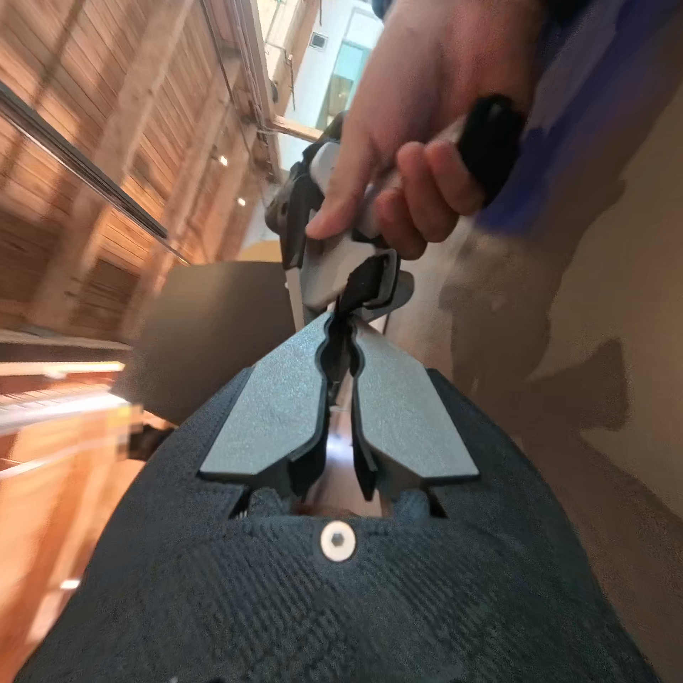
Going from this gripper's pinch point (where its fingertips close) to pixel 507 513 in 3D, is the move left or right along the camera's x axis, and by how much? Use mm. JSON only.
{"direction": "right", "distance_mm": 34}

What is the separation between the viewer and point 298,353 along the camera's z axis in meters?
0.102

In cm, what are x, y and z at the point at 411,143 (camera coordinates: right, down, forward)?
(3.4, -9.7, 14.0)

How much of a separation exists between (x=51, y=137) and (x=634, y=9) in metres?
3.106

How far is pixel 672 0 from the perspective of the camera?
0.106 metres

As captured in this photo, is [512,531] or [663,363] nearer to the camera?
[512,531]

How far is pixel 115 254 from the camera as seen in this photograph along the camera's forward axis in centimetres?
343.8

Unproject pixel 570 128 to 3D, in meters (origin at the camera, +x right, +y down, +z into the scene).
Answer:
(0.115, -0.107, 0.144)

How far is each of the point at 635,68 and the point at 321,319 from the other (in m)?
0.161

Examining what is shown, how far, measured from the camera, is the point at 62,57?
7.682 ft

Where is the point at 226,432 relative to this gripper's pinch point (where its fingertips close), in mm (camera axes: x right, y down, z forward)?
(-29, 38, -79)

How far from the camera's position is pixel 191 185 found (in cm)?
414.8

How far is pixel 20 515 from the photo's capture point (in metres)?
3.187

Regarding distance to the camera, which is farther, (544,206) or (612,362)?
(544,206)

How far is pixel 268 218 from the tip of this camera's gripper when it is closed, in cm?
16.0

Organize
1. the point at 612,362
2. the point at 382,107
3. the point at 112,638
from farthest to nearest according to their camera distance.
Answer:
the point at 382,107, the point at 612,362, the point at 112,638

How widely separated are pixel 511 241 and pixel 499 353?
7.0 centimetres

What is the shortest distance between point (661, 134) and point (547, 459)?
0.117 m

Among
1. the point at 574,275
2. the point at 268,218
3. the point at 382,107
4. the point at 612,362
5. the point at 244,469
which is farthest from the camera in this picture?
the point at 268,218

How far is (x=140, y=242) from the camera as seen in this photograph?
3.799 meters

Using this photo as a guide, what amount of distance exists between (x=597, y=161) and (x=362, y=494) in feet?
1.009

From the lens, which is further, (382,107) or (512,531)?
(382,107)

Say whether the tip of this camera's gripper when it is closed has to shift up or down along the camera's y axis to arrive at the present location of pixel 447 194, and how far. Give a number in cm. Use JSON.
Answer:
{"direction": "up", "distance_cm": 6.1}

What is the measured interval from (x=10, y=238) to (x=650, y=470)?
12.074 ft

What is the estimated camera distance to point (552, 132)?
0.157 m

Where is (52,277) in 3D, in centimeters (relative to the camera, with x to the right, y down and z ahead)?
(-270.2, -59.8, 268.2)

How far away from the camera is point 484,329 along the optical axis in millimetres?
168
